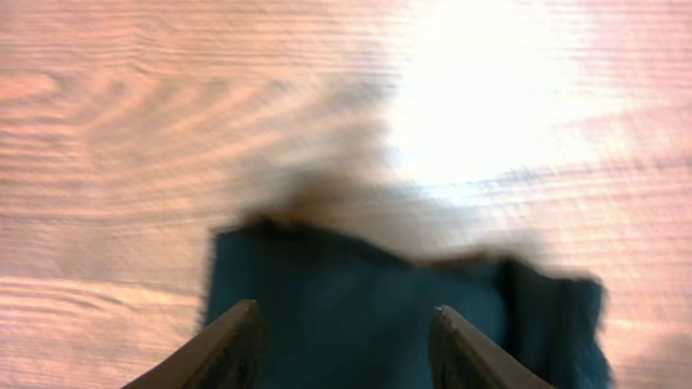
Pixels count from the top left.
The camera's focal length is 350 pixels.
1. How far am I from the dark fabric seen at column 347, row 300, measured at the fingertips? In m, please. Digits only.
0.105
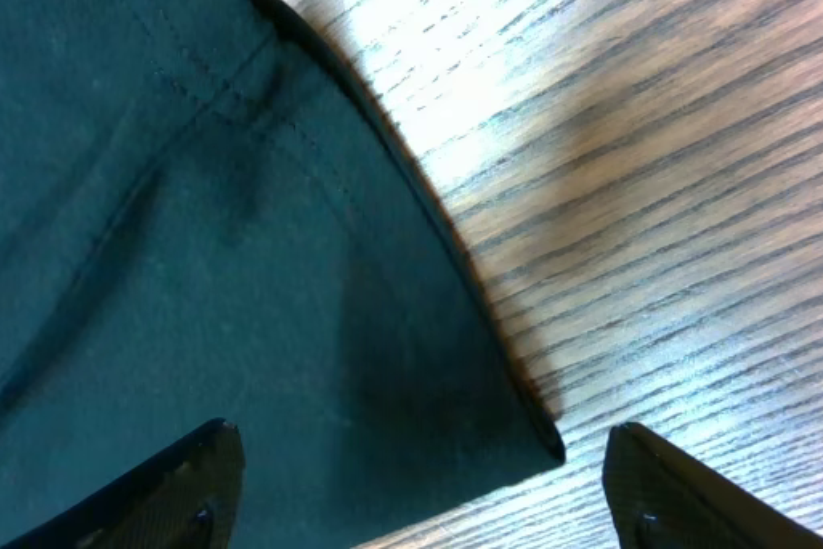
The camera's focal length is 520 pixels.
2. How far am I from the dark fabric seen at column 190, row 267, measured at the fingertips? In m, please. Digits only.
0.089
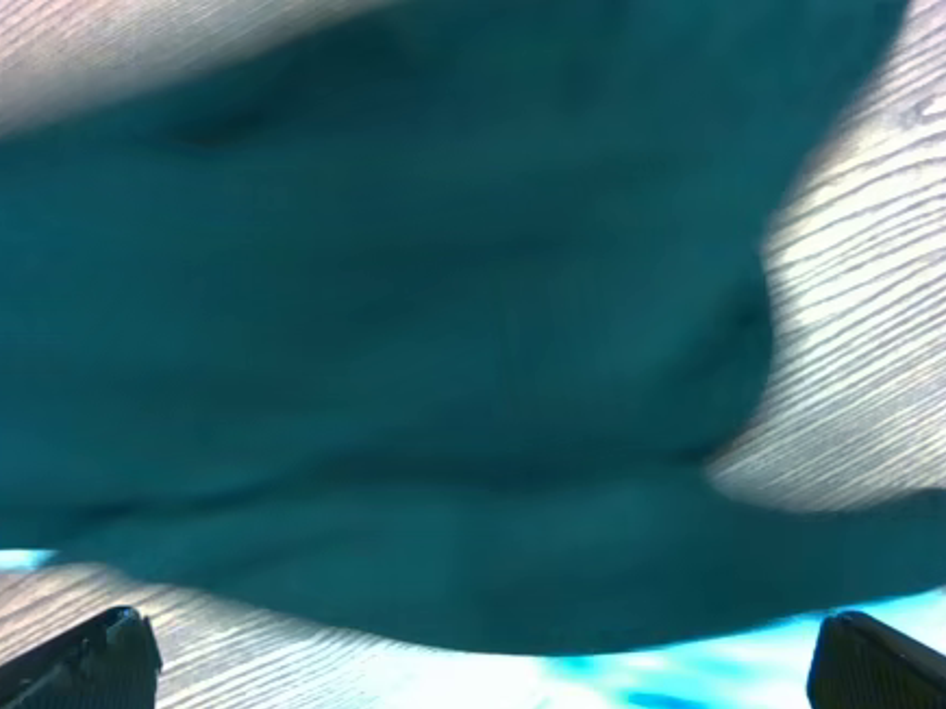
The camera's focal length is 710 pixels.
3. How far am I from the dark fabric seen at column 294, row 338, measured at the fingertips? In m, please. Digits only.
0.298
